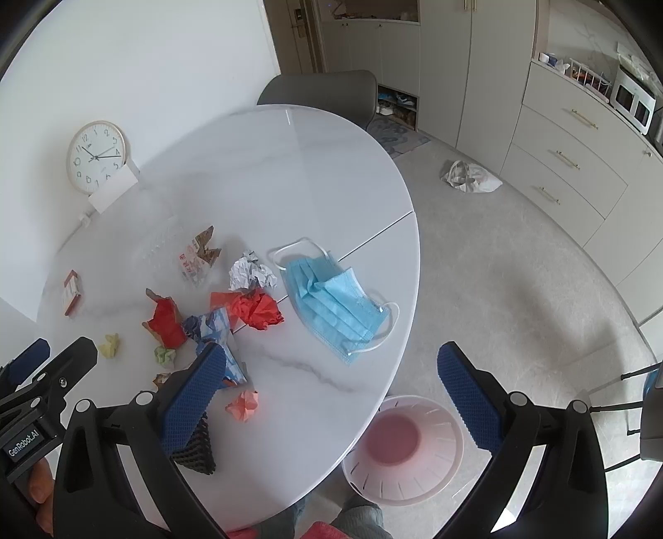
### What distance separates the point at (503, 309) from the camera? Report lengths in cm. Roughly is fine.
~101 centimetres

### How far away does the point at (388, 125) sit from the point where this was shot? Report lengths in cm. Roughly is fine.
~188 centimetres

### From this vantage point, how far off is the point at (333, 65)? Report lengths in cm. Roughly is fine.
~192 centimetres

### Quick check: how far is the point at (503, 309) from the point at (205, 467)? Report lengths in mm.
~1254 millimetres

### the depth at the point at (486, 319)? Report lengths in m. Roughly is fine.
~1.00 metres

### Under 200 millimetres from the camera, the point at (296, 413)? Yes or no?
no

